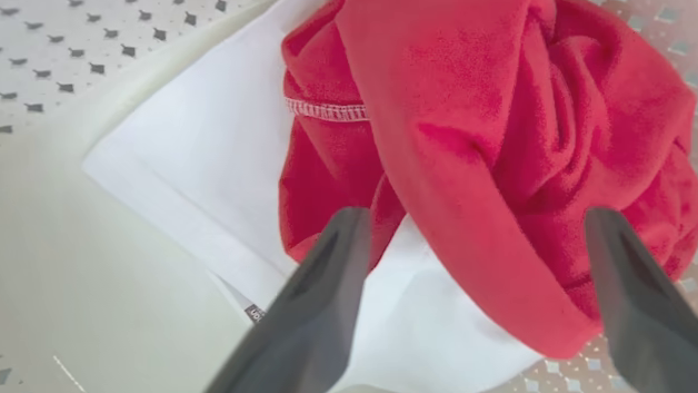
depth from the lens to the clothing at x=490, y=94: 13 centimetres
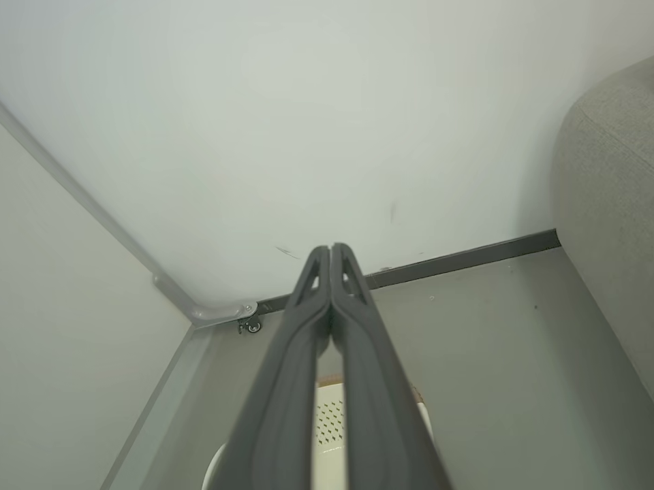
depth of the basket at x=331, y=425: 53 centimetres
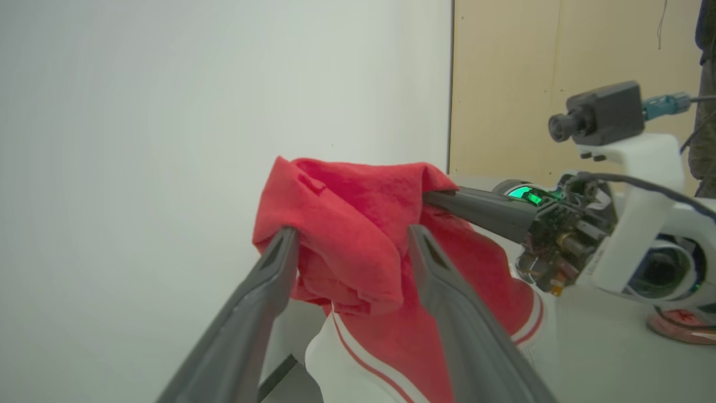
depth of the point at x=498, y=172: 179 centimetres
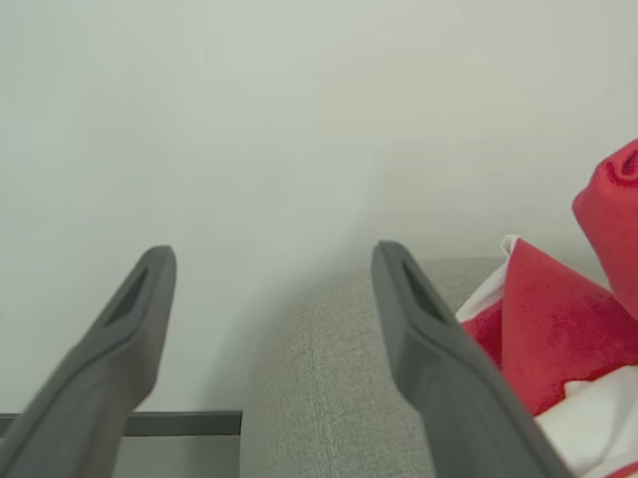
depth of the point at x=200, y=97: 33 centimetres
